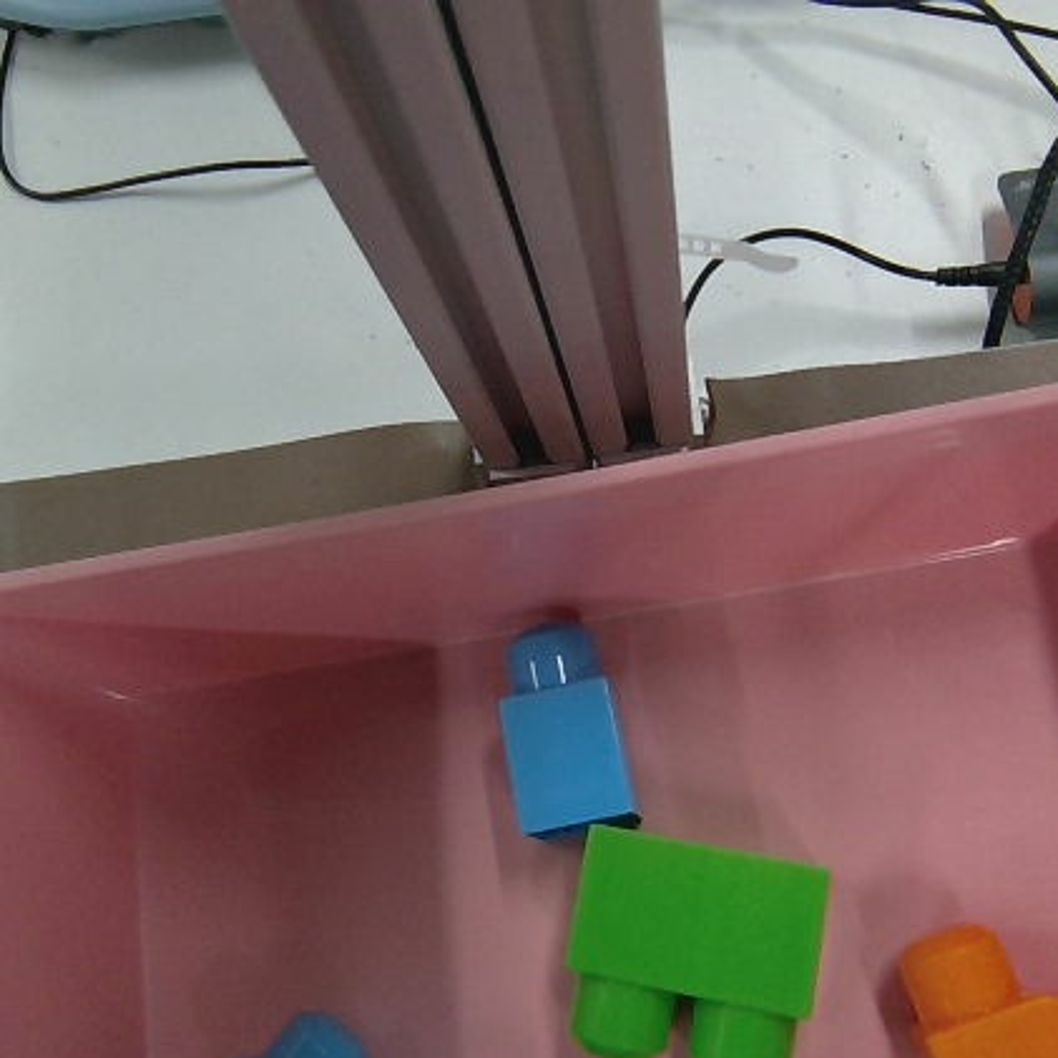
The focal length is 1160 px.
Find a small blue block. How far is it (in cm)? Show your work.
Position in the image: (559, 717)
Endpoints: (541, 630), (581, 827)
Size in pixels = √((581 − 541)² + (827 − 630)²) = 201 px
Physical size ≈ 5.9 cm
Distance from the camera = focal length × physical size ÷ size in pixels = 1160 × 5.9 ÷ 201 = 34.0 cm
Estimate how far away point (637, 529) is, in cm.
28.9
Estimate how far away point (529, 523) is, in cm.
27.5
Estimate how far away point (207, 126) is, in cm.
55.1
